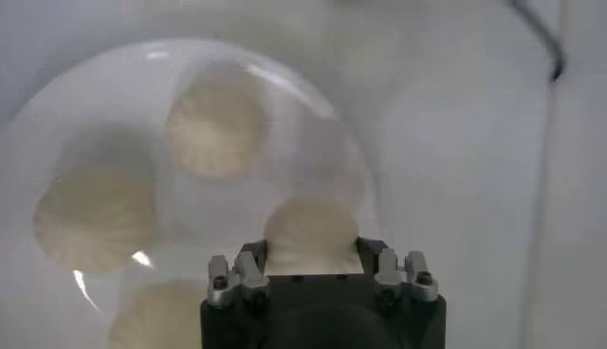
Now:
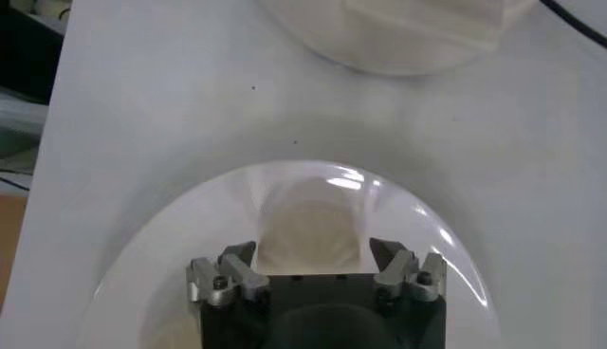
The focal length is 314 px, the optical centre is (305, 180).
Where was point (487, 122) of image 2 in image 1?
[396, 45]
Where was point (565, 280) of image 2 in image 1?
[442, 186]
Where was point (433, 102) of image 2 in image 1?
[350, 19]
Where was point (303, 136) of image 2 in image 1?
[225, 30]
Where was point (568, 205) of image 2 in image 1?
[454, 126]
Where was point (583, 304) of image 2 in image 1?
[453, 207]
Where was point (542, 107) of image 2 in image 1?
[445, 39]
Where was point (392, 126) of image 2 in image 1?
[309, 34]
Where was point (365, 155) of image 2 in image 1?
[281, 56]
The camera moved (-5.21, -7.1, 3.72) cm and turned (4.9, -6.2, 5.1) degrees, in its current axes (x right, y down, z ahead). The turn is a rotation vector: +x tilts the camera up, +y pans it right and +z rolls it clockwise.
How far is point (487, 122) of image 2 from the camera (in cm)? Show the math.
In image 1: (396, 45)
Lens distortion: small
Corrected for the turn = (396, 45) rotated by (-4.9, 6.2, -5.1) degrees = (419, 63)
Parallax in x = 419 - 487 = -68 px
Pixels from centre = 419 - 305 = 114 px
Depth = (focal length * move right - pixels from centre * move ahead) / parallax = (314 * (-5.21) - 114 * 3.72) / (-68) = (-1635.94 - 424.08) / (-68) = -2060.02 / (-68) = 30.3 cm
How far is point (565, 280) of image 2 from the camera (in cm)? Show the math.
In image 1: (442, 186)
Lens distortion: small
Corrected for the turn = (442, 186) rotated by (-4.9, 6.2, -5.1) degrees = (486, 200)
Parallax in y = 200 - 280 = -80 px
Pixels from centre = 200 - 180 = 20 px
Depth = (focal length * move down - pixels from centre * move ahead) / parallax = (314 * (-7.1) - 20 * 3.72) / (-80) = (-2229.4 - 74.4) / (-80) = -2303.8 / (-80) = 28.8 cm
